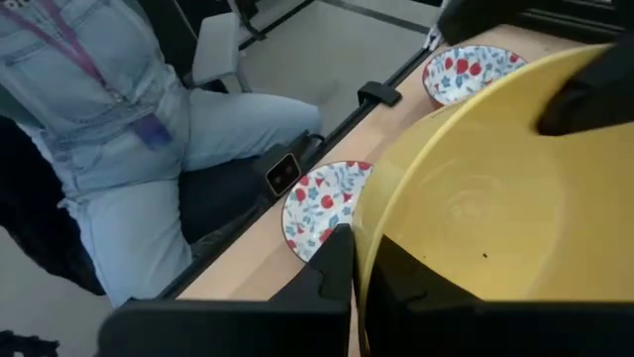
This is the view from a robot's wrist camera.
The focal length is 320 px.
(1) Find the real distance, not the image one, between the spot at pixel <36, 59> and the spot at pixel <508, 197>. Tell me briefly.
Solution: The distance is about 65.6 cm.
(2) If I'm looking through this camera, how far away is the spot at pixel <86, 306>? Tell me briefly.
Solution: Somewhere near 129.7 cm.
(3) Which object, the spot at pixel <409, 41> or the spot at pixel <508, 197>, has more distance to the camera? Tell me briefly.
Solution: My answer is the spot at pixel <409, 41>.
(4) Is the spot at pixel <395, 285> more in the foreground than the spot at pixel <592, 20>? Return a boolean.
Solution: true
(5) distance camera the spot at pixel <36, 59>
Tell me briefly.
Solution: That's 48.8 cm.
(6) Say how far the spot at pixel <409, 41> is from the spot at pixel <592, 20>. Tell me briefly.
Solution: 171.7 cm or so.
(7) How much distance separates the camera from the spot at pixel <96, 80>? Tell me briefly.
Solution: 54.8 cm or so.
